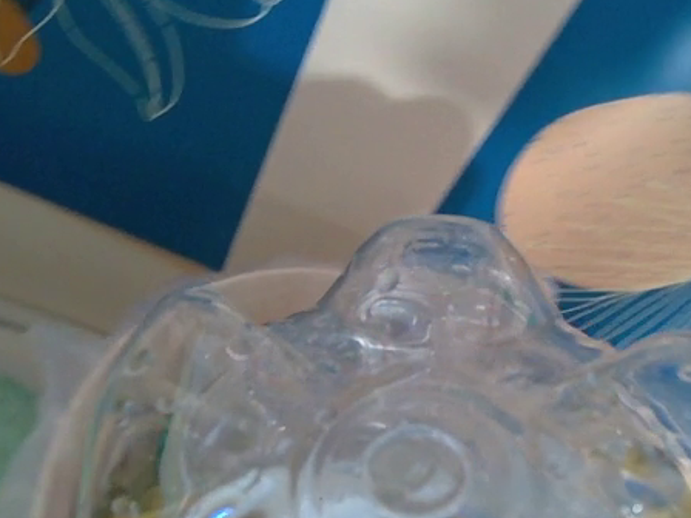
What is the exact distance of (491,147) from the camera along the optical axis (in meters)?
0.394

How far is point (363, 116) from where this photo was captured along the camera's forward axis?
0.398m

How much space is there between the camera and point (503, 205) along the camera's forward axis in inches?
16.62

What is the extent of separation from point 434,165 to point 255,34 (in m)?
0.139

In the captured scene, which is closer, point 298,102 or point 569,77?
point 569,77

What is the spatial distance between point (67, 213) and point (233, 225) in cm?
13.8

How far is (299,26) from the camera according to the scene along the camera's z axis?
0.368m

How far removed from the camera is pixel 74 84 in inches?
16.72

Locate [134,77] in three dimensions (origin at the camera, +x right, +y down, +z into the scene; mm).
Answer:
(-136, -117, 413)

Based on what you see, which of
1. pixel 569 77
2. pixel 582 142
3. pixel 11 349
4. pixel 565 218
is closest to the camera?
pixel 569 77

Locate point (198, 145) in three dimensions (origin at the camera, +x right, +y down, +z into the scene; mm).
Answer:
(-102, -79, 439)

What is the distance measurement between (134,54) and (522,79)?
24.3 centimetres

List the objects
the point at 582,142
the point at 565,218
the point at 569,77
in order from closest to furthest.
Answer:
the point at 569,77 < the point at 582,142 < the point at 565,218

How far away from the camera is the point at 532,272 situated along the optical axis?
1.502 ft

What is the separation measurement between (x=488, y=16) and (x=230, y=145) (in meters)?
0.193

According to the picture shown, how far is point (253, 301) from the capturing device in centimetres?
33.3

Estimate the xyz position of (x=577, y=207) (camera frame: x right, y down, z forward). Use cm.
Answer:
(16.1, -3.6, 41.0)

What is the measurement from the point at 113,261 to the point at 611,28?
1.387ft

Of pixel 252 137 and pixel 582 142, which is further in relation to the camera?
pixel 252 137

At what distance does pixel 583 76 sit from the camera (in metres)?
0.351

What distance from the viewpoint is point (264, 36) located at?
14.81 inches

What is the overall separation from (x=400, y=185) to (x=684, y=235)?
0.668ft

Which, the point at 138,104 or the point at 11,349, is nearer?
the point at 138,104
